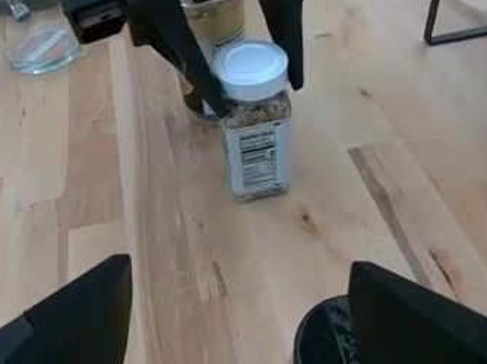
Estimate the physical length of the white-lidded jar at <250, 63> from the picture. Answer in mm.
110
